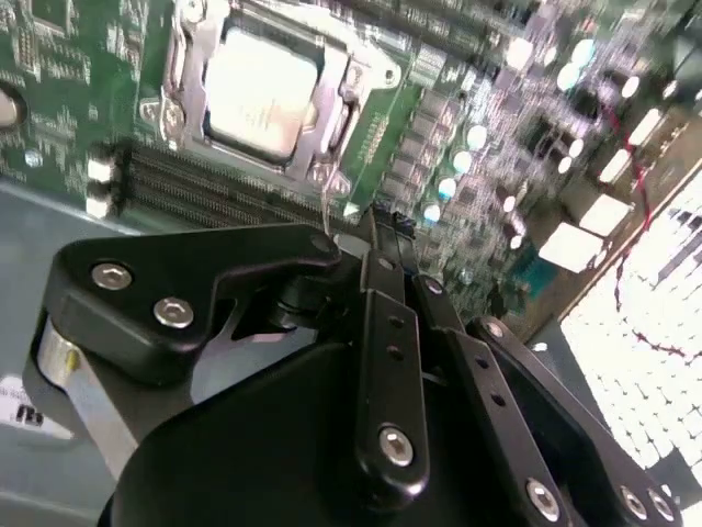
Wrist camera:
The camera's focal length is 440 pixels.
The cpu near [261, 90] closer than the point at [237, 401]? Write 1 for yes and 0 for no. 0
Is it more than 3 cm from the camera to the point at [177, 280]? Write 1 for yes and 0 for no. 1
